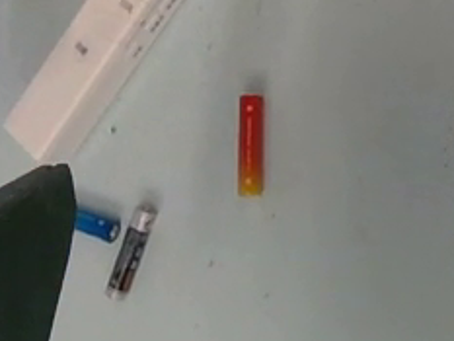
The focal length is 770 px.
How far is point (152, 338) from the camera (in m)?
0.34
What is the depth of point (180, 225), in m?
0.34
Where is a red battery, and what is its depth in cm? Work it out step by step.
Position in the image: (252, 104)
Opposite edges: (251, 94), (251, 195)
Size in the image = 195 − 94 = 101 px
Actual size ≈ 4.3 cm
Depth = focal length × actual size / size in the image = 770 × 4.3 / 101 = 32.8 cm
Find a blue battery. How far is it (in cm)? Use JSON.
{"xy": [104, 227], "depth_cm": 34.9}
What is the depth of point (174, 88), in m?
0.35
